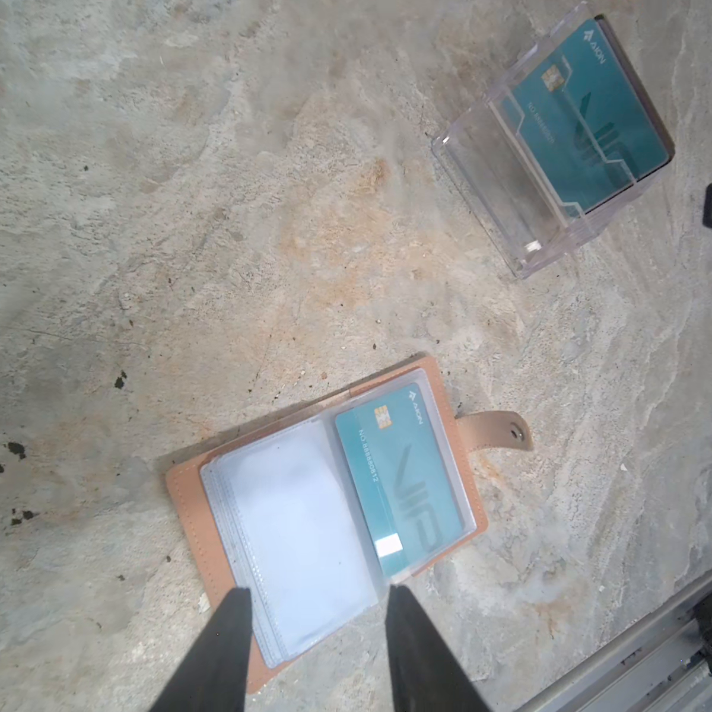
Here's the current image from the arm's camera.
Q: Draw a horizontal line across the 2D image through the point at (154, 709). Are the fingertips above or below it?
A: above
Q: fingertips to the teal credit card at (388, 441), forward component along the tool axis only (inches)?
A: 4.6 inches
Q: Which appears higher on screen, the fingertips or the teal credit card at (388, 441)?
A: the teal credit card at (388, 441)
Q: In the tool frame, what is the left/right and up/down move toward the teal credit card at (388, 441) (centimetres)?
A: right by 4.0 centimetres and down by 3.8 centimetres
